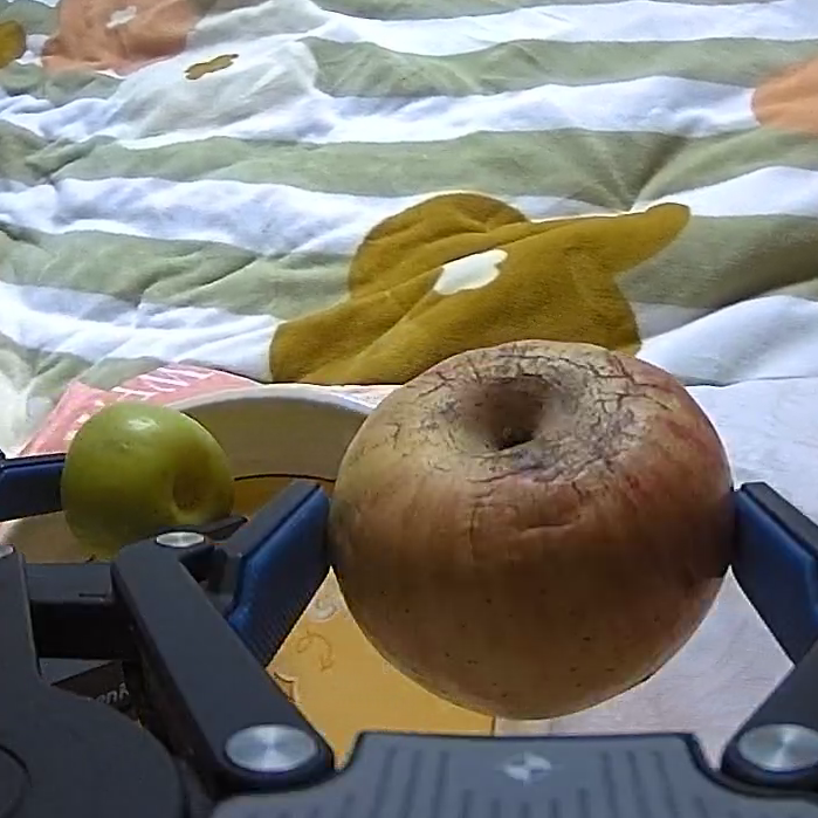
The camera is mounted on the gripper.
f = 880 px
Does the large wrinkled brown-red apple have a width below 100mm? Yes.
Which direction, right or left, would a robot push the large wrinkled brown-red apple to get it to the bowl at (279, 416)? left
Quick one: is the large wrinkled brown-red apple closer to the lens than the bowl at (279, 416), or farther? closer
